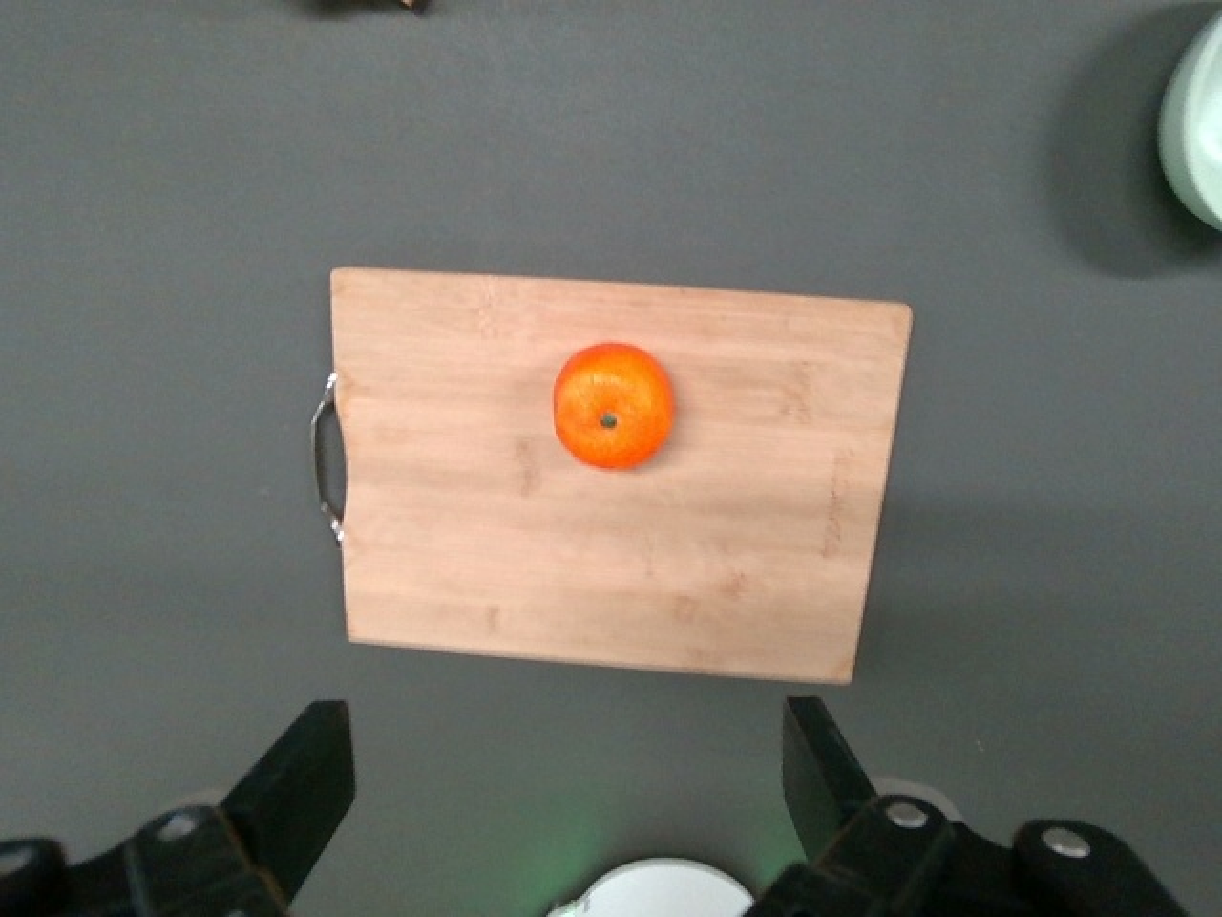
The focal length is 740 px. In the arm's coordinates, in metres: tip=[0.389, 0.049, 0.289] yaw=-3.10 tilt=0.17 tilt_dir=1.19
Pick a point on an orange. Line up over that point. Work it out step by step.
Orange: at (613, 400)
Spot straight below the gripper: (633, 450)
Gap right in the picture ≈ -0.007 m
Gap up in the picture ≈ 0.042 m
Picture right, in the arm's axes = (cos(yaw), sin(yaw)) = (cos(-3.10), sin(-3.10)) = (-0.999, -0.042)
Picture up, in the arm's axes = (-sin(yaw), cos(yaw)) = (0.042, -0.999)
Move = gap right × picture right + gap up × picture up = -0.007 × (-0.999, -0.042) + 0.042 × (0.042, -0.999) = (0.009, -0.042) m
Target = tip + move = (0.389, 0.049) + (0.009, -0.042) = (0.398, 0.007) m
Distance to move = √(0.009² + (-0.042)²) = 0.043 m
Already lined up (within 0.02 m)? 0.043 ≥ 0.02, so no
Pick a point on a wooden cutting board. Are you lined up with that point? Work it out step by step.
Wooden cutting board: at (718, 554)
Spot straight below the gripper: (633, 450)
Gap right in the picture ≈ 0.051 m
Gap up in the picture ≈ -0.064 m
Picture right, in the arm's axes = (cos(yaw), sin(yaw)) = (cos(-3.10), sin(-3.10)) = (-0.999, -0.042)
Picture up, in the arm's axes = (-sin(yaw), cos(yaw)) = (0.042, -0.999)
Move = gap right × picture right + gap up × picture up = 0.051 × (-0.999, -0.042) + (-0.064) × (0.042, -0.999) = (-0.054, 0.062) m
Target = tip + move = (0.389, 0.049) + (-0.054, 0.062) = (0.335, 0.111) m
Distance to move = √((-0.054)² + 0.062²) = 0.082 m
Lined up (within 0.02 m)? 0.082 ≥ 0.02, so no
